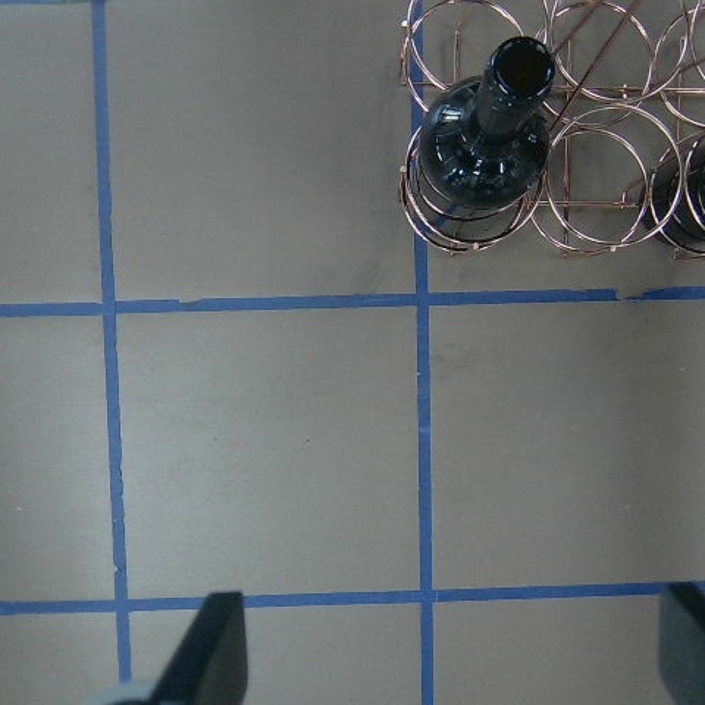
how to center the jaws on the glossy near-black wine bottle near <483, 132>? left or right, up or down, how much
[cm] -> right by 3.0 centimeters; up by 15.0 centimeters
By how much should the gripper move forward to bring its tips level with the glossy near-black wine bottle near <483, 132> in cm? -> 19.0 centimeters
